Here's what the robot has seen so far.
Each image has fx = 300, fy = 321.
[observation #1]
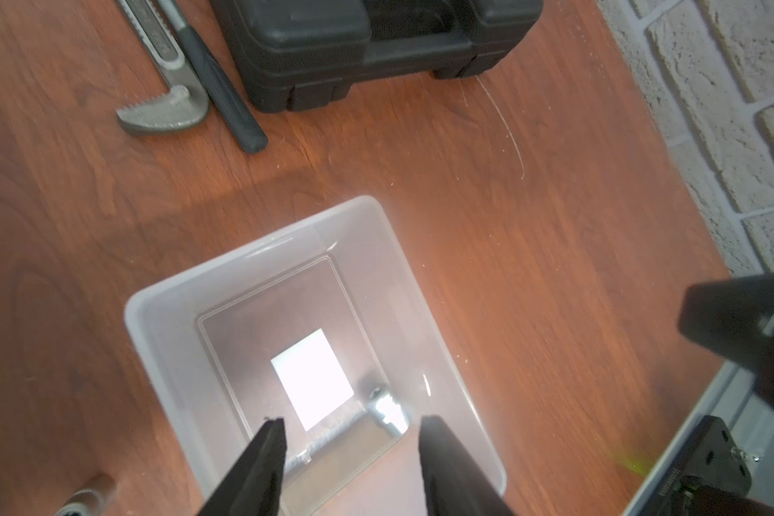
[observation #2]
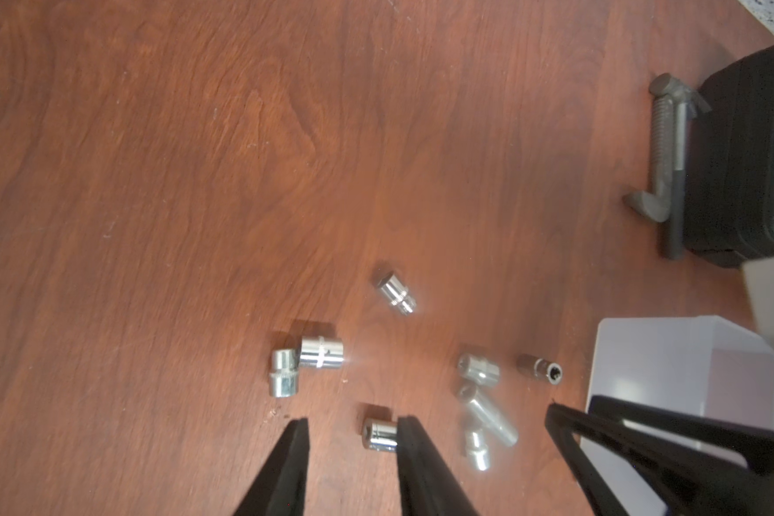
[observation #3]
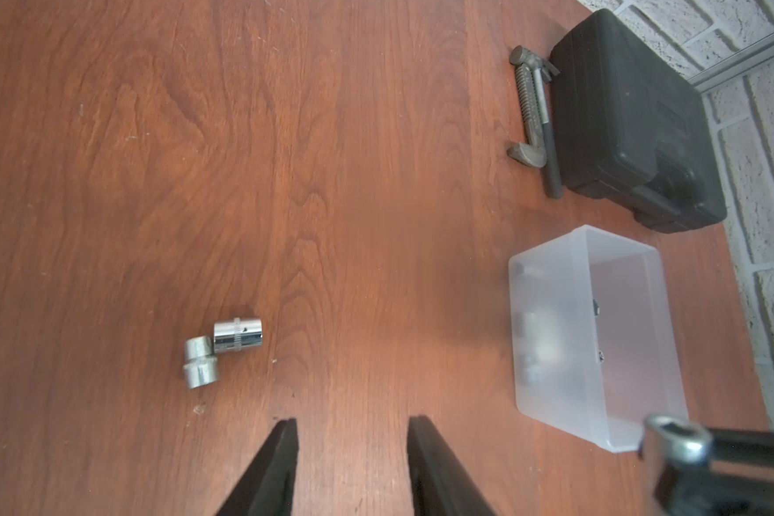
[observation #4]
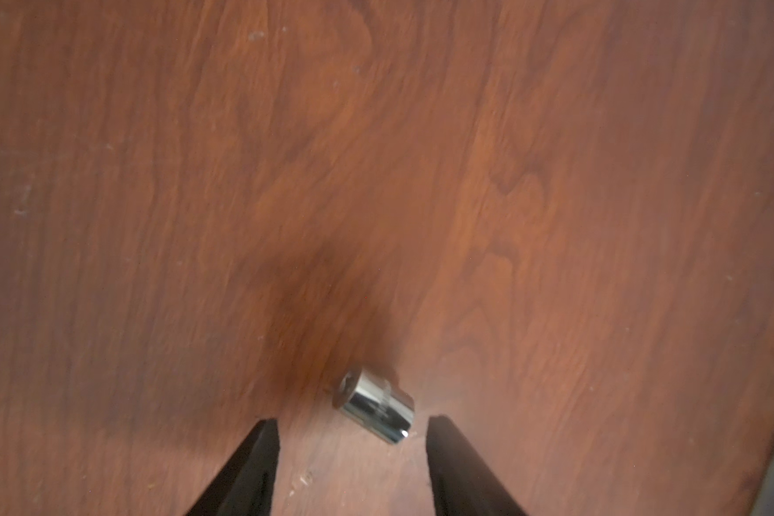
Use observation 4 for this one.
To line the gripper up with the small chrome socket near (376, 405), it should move 0.7 centimetres right and 0.2 centimetres up.
